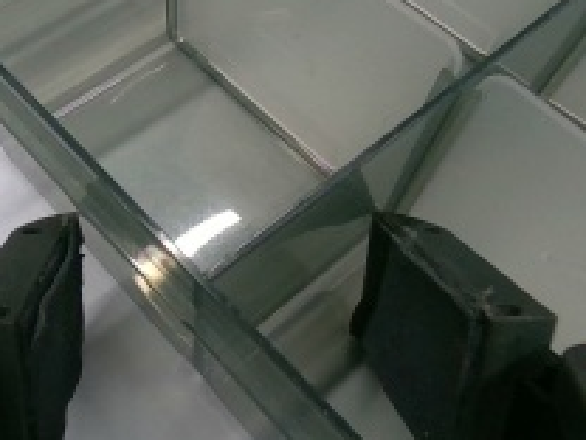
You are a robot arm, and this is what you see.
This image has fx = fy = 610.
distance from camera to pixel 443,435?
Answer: around 7.3 cm
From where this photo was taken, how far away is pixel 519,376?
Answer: around 6.9 cm
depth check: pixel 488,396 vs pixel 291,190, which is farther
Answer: pixel 291,190
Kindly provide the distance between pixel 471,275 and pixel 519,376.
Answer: around 1.3 cm
